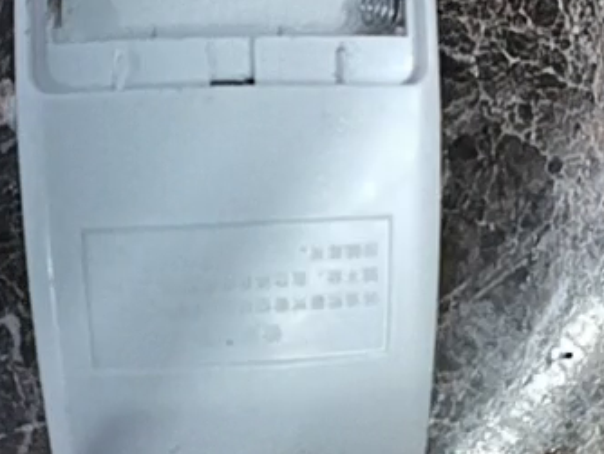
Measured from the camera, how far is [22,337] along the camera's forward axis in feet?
0.441

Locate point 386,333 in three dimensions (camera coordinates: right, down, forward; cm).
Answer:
(1.1, 1.4, 7.9)

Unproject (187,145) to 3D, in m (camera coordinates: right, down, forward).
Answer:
(-0.013, -0.009, 0.071)

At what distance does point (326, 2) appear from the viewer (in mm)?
79

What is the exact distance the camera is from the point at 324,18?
3.13 inches

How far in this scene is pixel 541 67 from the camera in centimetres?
12.2

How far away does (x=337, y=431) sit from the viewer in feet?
0.260

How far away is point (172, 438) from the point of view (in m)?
0.076

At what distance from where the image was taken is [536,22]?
0.121 meters

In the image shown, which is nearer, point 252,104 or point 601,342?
point 252,104

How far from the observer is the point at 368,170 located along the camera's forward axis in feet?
0.246

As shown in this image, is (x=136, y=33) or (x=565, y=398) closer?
(x=136, y=33)

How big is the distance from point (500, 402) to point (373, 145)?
0.081 meters

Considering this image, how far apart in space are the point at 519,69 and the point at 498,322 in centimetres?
5.3

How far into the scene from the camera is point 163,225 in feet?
0.233

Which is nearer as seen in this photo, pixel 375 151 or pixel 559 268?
pixel 375 151

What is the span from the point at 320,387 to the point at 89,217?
1.41 inches

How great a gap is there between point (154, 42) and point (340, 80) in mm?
23

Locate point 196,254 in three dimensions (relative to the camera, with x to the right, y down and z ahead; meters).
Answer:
(-0.012, 0.003, 0.072)

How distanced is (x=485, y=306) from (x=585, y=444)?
4.3 centimetres

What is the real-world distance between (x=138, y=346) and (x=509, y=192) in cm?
8.4
